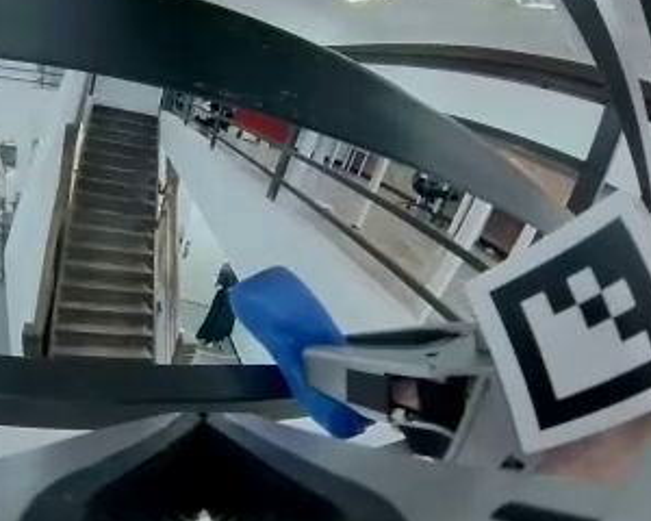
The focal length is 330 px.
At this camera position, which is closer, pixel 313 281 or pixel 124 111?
pixel 313 281

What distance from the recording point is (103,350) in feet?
9.887

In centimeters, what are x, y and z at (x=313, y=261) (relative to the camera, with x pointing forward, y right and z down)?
(146.0, -5.0, 0.5)

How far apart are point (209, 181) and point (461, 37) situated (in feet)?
16.133

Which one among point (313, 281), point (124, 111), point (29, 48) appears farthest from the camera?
point (124, 111)

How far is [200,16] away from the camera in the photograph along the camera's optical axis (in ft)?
0.475

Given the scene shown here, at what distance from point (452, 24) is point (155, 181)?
216.61 inches

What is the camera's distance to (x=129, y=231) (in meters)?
3.766

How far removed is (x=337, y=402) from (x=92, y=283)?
13.264 feet

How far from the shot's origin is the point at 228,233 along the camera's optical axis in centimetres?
212.9

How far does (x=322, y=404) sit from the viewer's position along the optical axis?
0.217 meters

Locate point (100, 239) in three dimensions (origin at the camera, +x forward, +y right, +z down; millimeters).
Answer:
(3463, -2792, -258)

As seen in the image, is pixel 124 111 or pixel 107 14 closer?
pixel 107 14

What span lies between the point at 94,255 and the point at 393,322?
12.214 ft

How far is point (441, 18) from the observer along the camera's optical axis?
16.770ft

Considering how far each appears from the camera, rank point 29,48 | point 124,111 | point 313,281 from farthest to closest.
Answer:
point 124,111
point 313,281
point 29,48

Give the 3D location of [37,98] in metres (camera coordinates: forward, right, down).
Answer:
(3.602, -4.486, -2.784)

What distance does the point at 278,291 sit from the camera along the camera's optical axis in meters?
0.259

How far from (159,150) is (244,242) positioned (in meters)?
3.787

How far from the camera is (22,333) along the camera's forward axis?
69.80 inches

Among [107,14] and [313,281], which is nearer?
[107,14]

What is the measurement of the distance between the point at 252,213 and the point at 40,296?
227.9 centimetres

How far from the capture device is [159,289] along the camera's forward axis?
3709 mm
